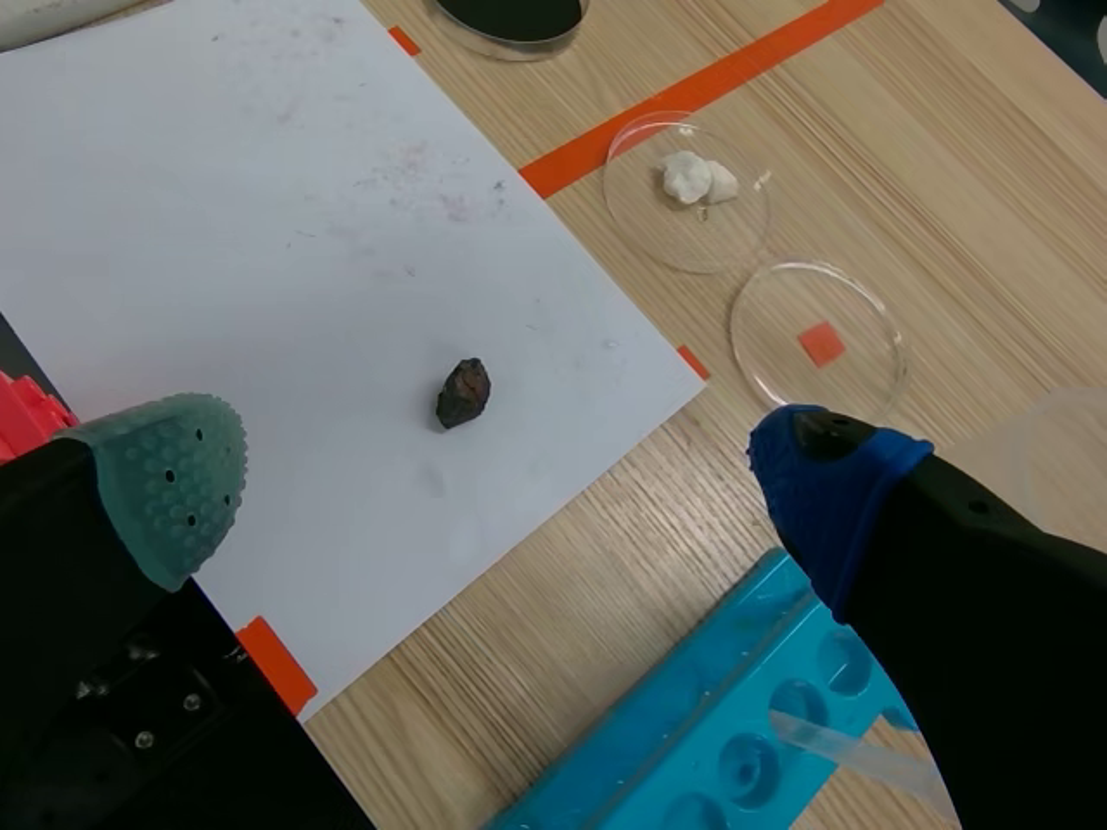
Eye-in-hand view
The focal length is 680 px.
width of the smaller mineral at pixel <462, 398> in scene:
1.7 centimetres
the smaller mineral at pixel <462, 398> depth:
26.4 centimetres
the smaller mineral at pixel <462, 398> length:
2.8 centimetres
